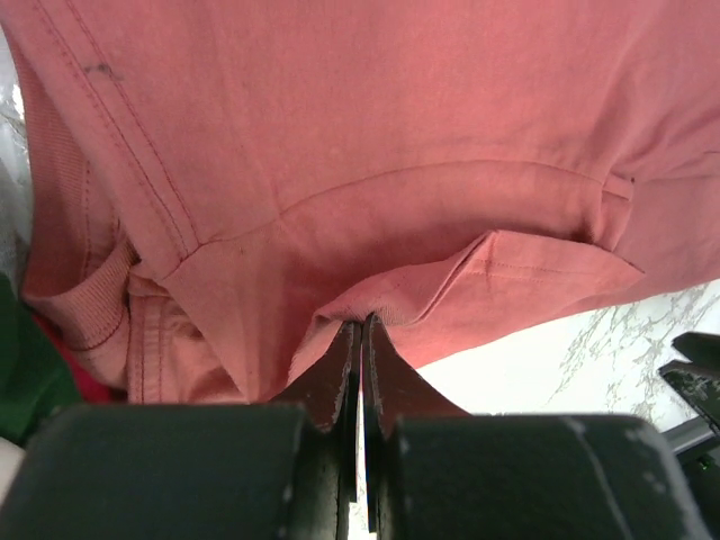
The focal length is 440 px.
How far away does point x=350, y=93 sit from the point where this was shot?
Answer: 15.5cm
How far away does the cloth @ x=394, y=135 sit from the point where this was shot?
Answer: 16.7cm
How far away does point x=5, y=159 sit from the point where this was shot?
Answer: 12.7cm
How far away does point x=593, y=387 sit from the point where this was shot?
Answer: 32.2cm
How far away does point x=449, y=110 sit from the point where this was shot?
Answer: 17.2cm
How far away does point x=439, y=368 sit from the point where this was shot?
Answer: 24.2cm
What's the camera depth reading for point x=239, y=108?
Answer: 14.4cm
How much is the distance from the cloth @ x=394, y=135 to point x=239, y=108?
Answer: 5.7cm
